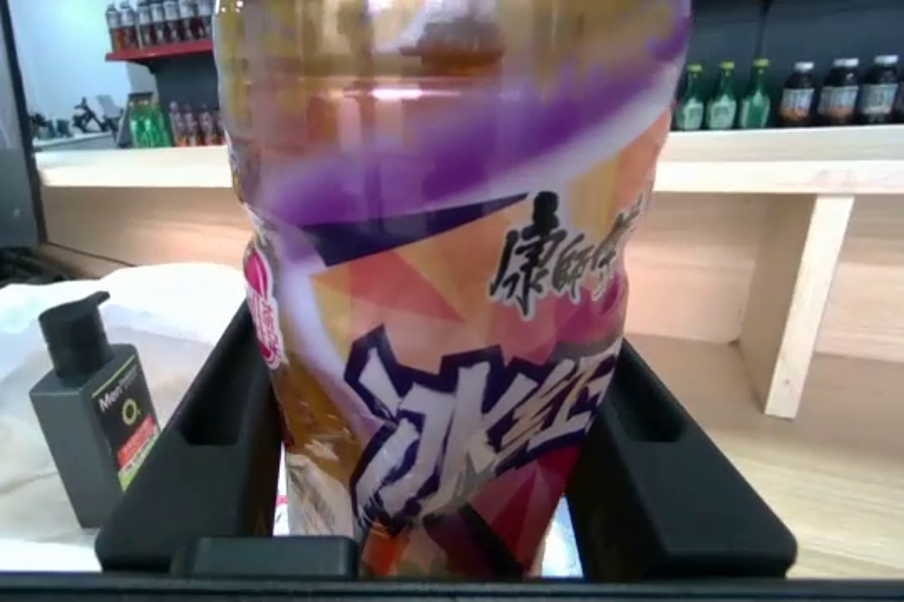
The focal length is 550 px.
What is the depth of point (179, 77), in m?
2.24
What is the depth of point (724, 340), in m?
0.47
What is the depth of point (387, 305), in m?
0.06
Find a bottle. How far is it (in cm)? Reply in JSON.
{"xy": [91, 398], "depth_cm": 30.5}
